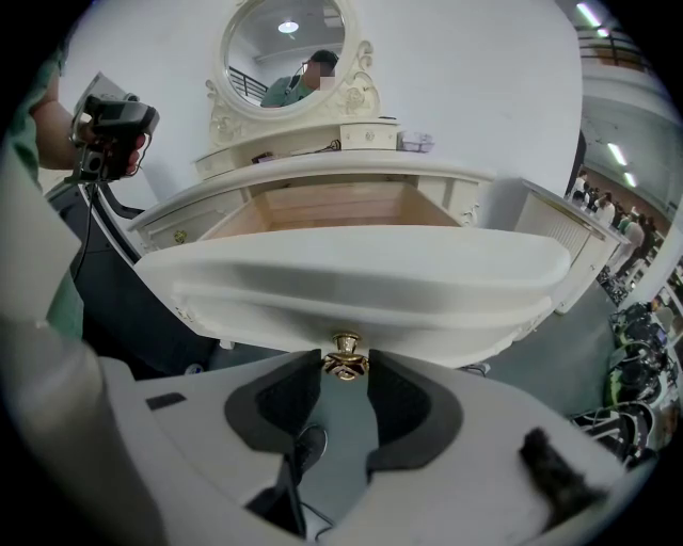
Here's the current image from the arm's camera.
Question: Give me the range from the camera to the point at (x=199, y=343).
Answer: approximately 644 mm

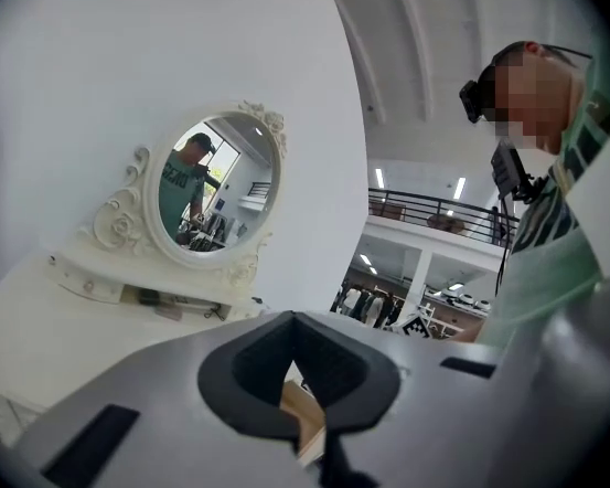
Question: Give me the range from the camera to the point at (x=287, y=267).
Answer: approximately 998 mm

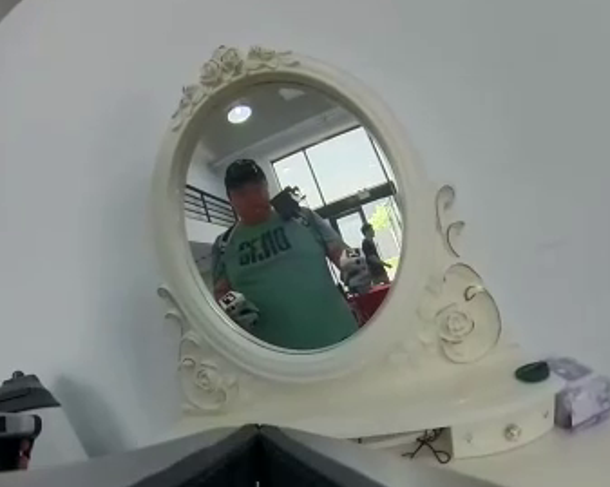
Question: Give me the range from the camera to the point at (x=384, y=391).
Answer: approximately 455 mm

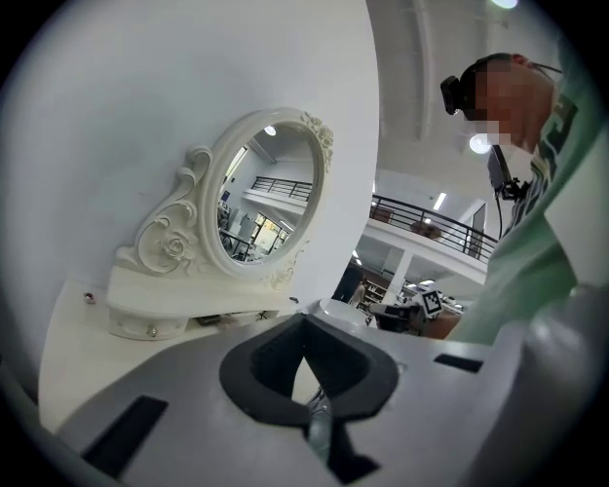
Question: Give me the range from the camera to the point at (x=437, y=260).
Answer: approximately 2902 mm

